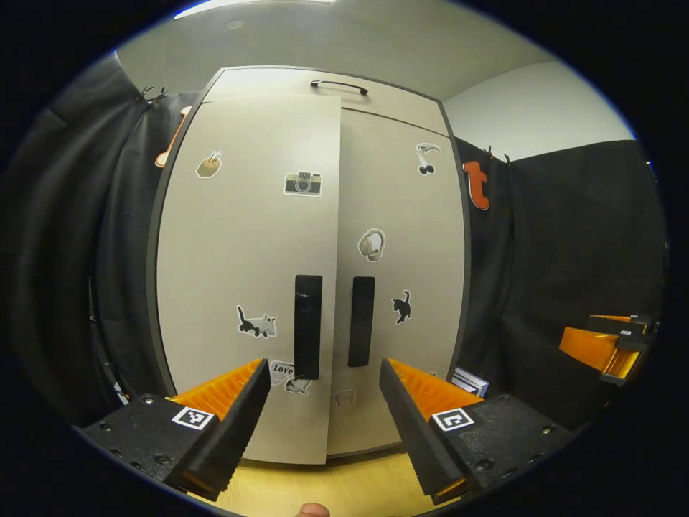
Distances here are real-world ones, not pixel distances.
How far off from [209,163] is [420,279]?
314 millimetres

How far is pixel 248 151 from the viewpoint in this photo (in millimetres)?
212

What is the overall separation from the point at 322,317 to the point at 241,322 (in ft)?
0.267

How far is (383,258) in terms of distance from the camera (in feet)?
0.958

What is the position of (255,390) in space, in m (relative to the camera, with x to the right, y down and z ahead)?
(-0.049, 0.086, 0.103)

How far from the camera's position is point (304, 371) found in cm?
20.8

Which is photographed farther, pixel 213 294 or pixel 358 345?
pixel 358 345

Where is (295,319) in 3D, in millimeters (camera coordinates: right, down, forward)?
(-47, 67, 211)

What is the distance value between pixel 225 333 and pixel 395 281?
216mm

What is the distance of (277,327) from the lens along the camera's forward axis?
8.18 inches

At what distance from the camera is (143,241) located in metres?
0.515

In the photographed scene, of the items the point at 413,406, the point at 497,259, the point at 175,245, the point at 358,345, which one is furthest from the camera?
the point at 497,259

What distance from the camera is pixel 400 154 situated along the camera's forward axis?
303mm

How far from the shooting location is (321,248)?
219 mm

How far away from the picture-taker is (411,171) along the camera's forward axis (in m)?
0.306

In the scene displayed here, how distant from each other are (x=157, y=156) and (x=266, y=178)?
2.283 ft

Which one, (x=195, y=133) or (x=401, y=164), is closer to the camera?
(x=195, y=133)
